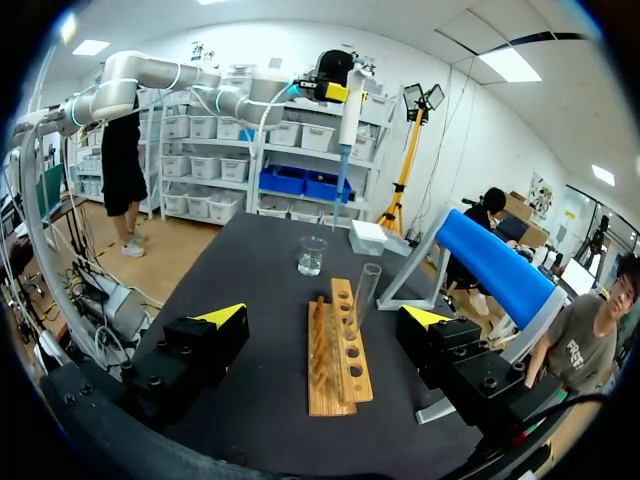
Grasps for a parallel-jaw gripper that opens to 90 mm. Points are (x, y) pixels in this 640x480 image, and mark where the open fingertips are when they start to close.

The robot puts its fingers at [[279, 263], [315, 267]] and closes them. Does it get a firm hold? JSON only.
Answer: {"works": false, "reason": "misses"}

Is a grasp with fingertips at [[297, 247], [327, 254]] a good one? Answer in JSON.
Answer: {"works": true}

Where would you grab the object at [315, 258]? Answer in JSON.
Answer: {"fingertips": [[295, 250], [328, 256]]}

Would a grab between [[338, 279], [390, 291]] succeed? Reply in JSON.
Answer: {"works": true}

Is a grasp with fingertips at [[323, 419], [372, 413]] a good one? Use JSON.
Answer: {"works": false, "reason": "slips"}

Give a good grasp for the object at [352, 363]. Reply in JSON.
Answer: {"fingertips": [[348, 275], [386, 290]]}

